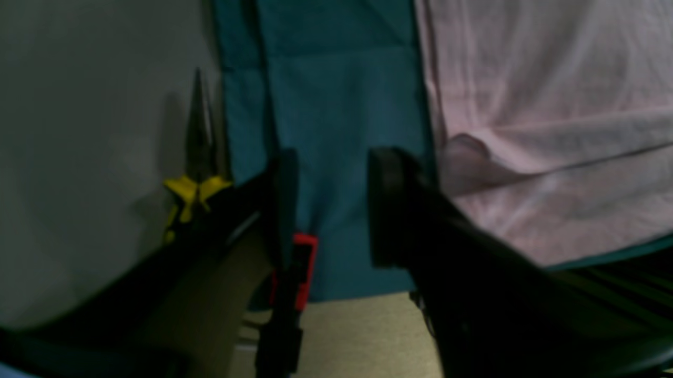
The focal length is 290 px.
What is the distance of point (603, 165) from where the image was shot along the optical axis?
210 mm

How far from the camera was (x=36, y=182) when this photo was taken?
0.657ft

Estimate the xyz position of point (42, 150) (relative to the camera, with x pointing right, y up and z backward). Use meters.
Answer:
(-0.212, 0.029, -0.199)

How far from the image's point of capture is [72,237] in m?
0.20

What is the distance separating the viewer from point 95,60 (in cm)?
19.5

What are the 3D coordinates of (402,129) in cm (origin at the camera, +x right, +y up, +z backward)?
(4.4, 4.5, -20.7)

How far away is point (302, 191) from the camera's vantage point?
0.677 feet

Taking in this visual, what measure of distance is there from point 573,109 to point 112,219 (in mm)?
346

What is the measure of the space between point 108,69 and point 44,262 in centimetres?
14.8

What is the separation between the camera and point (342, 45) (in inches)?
7.92

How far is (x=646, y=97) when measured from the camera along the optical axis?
0.21 meters

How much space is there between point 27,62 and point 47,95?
0.085ft

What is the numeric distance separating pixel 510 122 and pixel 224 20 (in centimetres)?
21.6

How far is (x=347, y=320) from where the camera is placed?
0.22m
